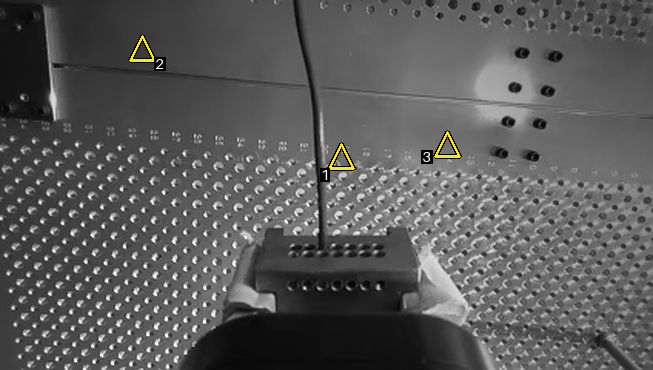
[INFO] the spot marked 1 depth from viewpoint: 44.2 cm
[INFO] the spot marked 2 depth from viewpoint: 41.1 cm
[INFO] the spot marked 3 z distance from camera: 43.9 cm
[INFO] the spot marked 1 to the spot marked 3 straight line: 10.1 cm
